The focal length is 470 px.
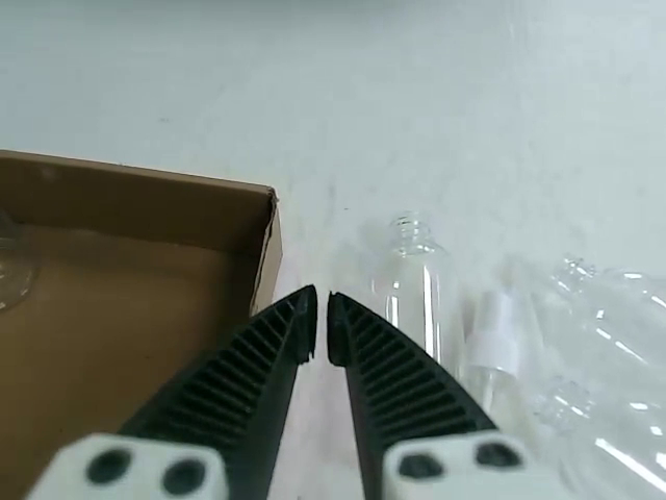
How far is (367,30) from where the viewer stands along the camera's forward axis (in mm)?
343

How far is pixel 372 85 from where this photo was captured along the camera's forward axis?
1.022 ft

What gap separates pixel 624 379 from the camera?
0.692 feet

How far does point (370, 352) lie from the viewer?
10.9cm

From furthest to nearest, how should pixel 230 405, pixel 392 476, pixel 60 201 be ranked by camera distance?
1. pixel 60 201
2. pixel 230 405
3. pixel 392 476

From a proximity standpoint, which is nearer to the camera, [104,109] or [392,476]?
[392,476]

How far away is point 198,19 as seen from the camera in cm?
34.1

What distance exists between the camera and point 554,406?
20.4 cm

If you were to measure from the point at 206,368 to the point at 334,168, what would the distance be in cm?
18.8

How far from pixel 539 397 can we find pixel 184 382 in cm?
16.5

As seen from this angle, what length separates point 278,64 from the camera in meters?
0.319

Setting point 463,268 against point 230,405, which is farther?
point 463,268

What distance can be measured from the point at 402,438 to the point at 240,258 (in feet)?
0.549

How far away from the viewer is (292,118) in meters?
0.293

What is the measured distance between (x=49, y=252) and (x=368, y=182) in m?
0.168

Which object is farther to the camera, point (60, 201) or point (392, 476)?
point (60, 201)

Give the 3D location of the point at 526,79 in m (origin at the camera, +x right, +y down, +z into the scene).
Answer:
(0.125, -0.116, 0.322)

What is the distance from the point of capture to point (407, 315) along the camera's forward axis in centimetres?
22.4

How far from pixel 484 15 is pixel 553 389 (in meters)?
0.283

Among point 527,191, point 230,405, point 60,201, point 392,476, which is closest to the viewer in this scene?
point 392,476

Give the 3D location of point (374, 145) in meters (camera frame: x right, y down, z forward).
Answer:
(0.019, -0.063, 0.283)

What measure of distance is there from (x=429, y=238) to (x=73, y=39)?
0.281 meters

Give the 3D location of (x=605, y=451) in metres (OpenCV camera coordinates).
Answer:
(0.109, 0.083, 0.194)
